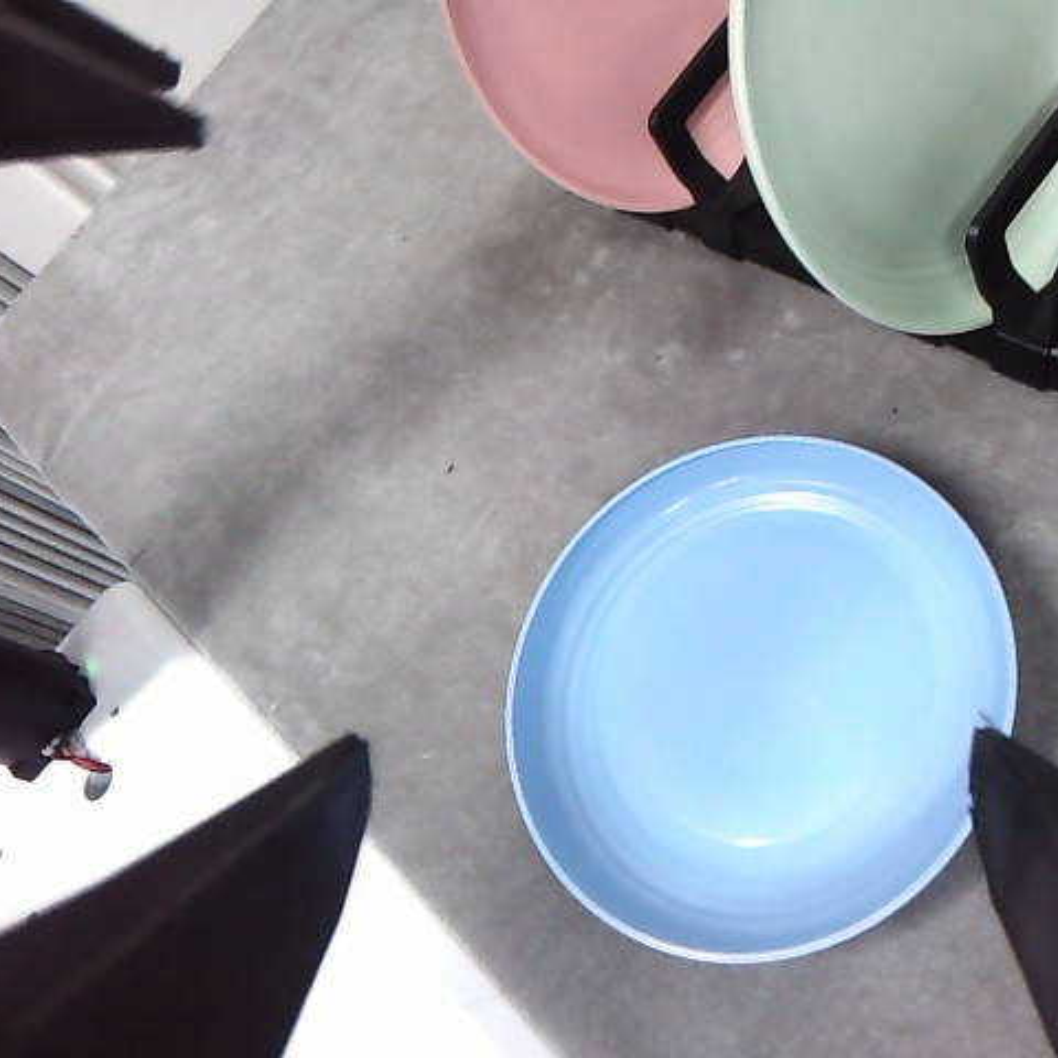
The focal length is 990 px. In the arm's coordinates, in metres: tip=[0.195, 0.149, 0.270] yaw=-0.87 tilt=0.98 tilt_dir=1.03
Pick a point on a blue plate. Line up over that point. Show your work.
Blue plate: pixel (768, 649)
Spot straight below the gripper: (1005, 984)
Error right in the picture ≈ -0.068 m
Error up in the picture ≈ 0.119 m
Picture right, in the arm's axes = (cos(yaw), sin(yaw)) = (cos(-0.87), sin(-0.87)) = (0.645, -0.764)
Picture up, in the arm's axes = (-sin(yaw), cos(yaw)) = (0.764, 0.645)
Move = error right * picture right + error up * picture up = -0.068 * (0.645, -0.764) + 0.119 * (0.764, 0.645) = (0.047, 0.129) m
New position = tip + move = (0.195, 0.149) + (0.047, 0.129) = (0.242, 0.278) m
Length of the move = sqrt(0.047^2 + 0.129^2) = 0.137 m
Lined up before the move (within 0.02 m)? 0.137 >= 0.02, so no
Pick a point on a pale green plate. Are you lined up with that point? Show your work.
Pale green plate: pixel (884, 111)
Spot straight below the gripper: (1005, 984)
Error right in the picture ≈ 0.019 m (measured in the arm's xy plane; from this camera angle, the point appears left of the landing spot)
Error up in the picture ≈ 0.280 m
Picture right, in the arm's axes = (cos(yaw), sin(yaw)) = (cos(-0.87), sin(-0.87)) = (0.645, -0.764)
Picture up, in the arm's axes = (-sin(yaw), cos(yaw)) = (0.764, 0.645)
Move = error right * picture right + error up * picture up = 0.019 * (0.645, -0.764) + 0.280 * (0.764, 0.645) = (0.226, 0.166) m
New position = tip + move = (0.195, 0.149) + (0.226, 0.166) = (0.421, 0.315) m
Length of the move = sqrt(0.226^2 + 0.166^2) = 0.280 m
Lined up (within 0.02 m)? 0.280 >= 0.02, so no
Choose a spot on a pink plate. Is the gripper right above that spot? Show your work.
Pink plate: pixel (571, 76)
Spot straight below the gripper: (1005, 984)
Error right in the picture ≈ -0.120 m
Error up in the picture ≈ 0.385 m
Picture right, in the arm's axes = (cos(yaw), sin(yaw)) = (cos(-0.87), sin(-0.87)) = (0.645, -0.764)
Picture up, in the arm's axes = (-sin(yaw), cos(yaw)) = (0.764, 0.645)
Move = error right * picture right + error up * picture up = -0.120 * (0.645, -0.764) + 0.385 * (0.764, 0.645) = (0.217, 0.340) m
New position = tip + move = (0.195, 0.149) + (0.217, 0.340) = (0.412, 0.489) m
Length of the move = sqrt(0.217^2 + 0.340^2) = 0.403 m
Lined up (within 0.02 m)? 0.403 >= 0.02, so no
